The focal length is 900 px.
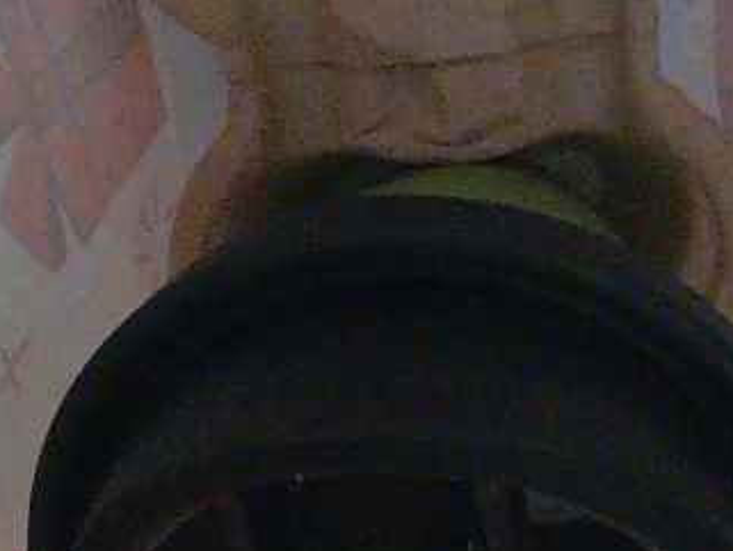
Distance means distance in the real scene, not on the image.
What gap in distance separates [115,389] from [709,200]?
0.322 ft

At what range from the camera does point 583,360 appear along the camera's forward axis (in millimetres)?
85

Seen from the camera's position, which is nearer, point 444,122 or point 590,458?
point 590,458

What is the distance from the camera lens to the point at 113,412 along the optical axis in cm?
9.6

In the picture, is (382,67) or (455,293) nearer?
(455,293)

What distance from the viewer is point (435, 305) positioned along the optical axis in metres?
0.09

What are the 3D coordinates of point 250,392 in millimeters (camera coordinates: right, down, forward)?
(-11, 11, 83)

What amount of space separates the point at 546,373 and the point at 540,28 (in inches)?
2.79

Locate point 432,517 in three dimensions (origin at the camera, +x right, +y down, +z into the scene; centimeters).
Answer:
(0.6, 2.2, 8.2)

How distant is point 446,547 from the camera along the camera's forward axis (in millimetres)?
83

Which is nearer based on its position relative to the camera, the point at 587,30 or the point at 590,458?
the point at 590,458

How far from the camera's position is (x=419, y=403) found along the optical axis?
7.6 centimetres

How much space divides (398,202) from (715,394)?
38 mm

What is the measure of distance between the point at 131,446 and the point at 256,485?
1.6 centimetres

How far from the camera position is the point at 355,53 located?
137mm

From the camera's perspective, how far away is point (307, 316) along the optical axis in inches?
3.56

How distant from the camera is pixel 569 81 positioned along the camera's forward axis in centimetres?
13.7

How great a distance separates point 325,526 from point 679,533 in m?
0.03

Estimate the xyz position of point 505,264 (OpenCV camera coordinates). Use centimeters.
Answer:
(1.4, -0.1, 8.8)

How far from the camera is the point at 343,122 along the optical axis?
0.468ft

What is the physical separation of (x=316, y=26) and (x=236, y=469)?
8.1 centimetres
